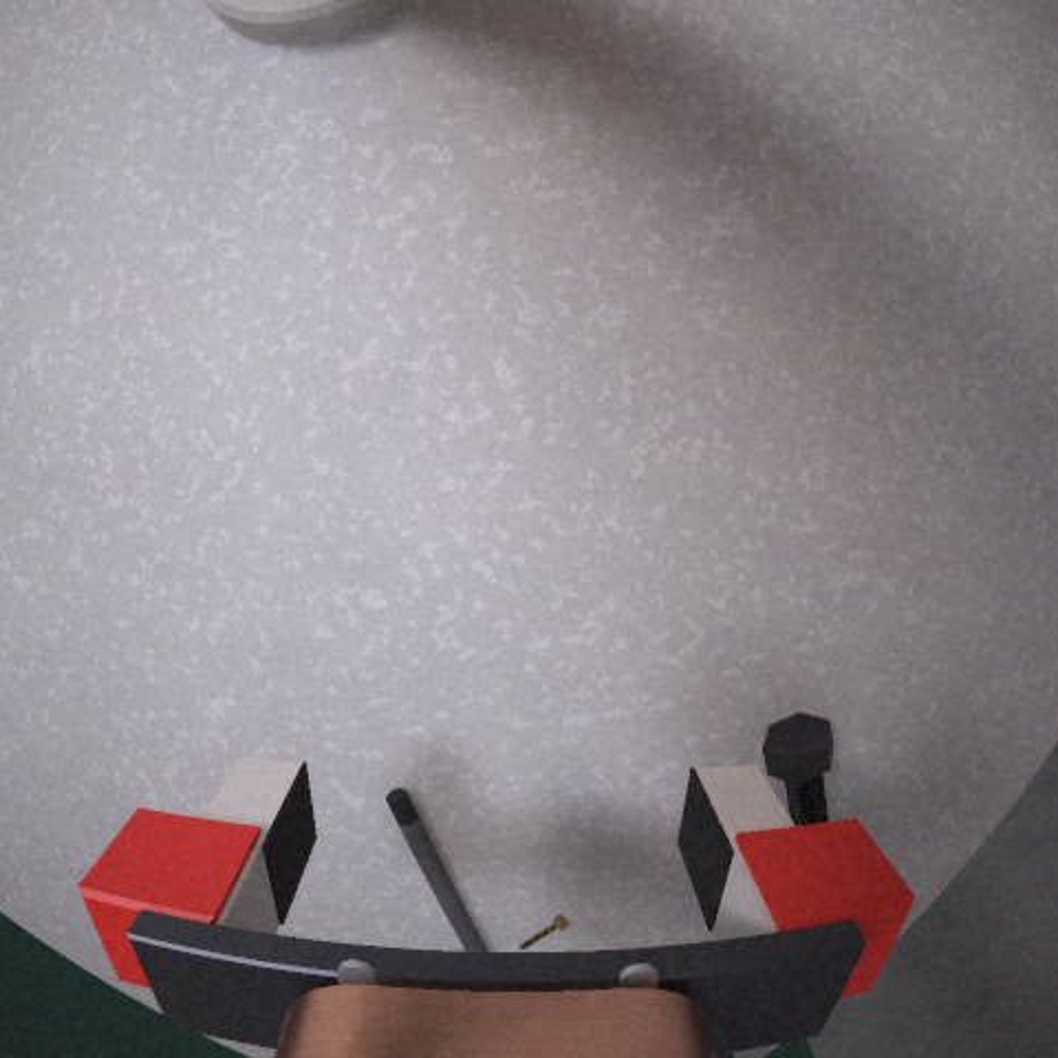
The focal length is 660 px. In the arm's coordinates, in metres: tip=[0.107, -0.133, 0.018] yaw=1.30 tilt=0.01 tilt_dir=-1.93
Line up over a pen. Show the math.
Pen: pixel (435, 869)
Where the gripper would land: (501, 617)
Error right in the picture ≈ -0.023 m
Error up in the picture ≈ -0.107 m
Picture right, in the arm's axes = (cos(yaw), sin(yaw)) = (cos(1.30), sin(1.30)) = (0.267, 0.964)
Picture up, in the arm's axes = (-sin(yaw), cos(yaw)) = (-0.964, 0.267)
Move = error right · picture right + error up · picture up = -0.023 · (0.267, 0.964) + (-0.107) · (-0.964, 0.267) = (0.097, -0.051) m
Target = tip + move = (0.107, -0.133) + (0.097, -0.051) = (0.204, -0.184) m
Distance to move = √(0.097² + (-0.051)²) = 0.110 m
Lined up to begin with (within 0.02 m)? 0.110 ≥ 0.02, so no
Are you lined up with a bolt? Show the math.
Bolt: pixel (801, 763)
Where the gripper would land: (501, 617)
Error right in the picture ≈ 0.110 m
Error up in the picture ≈ -0.047 m
Picture right, in the arm's axes = (cos(yaw), sin(yaw)) = (cos(1.30), sin(1.30)) = (0.267, 0.964)
Picture up, in the arm's axes = (-sin(yaw), cos(yaw)) = (-0.964, 0.267)
Move = error right · picture right + error up · picture up = 0.110 · (0.267, 0.964) + (-0.047) · (-0.964, 0.267) = (0.075, 0.093) m
Target = tip + move = (0.107, -0.133) + (0.075, 0.093) = (0.182, -0.040) m
Distance to move = √(0.075² + 0.093²) = 0.119 m
Lined up (within 0.02 m)? 0.119 ≥ 0.02, so no
